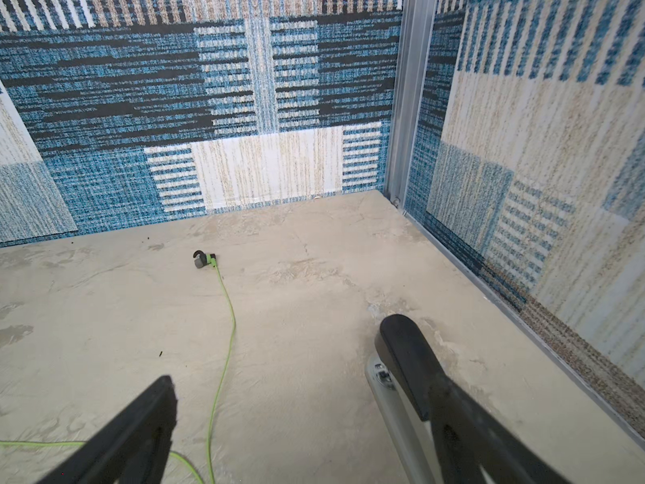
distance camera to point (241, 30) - 15.0 in.
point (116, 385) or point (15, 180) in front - Point (116, 385).
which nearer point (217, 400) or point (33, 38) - Point (217, 400).
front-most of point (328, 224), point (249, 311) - Point (249, 311).
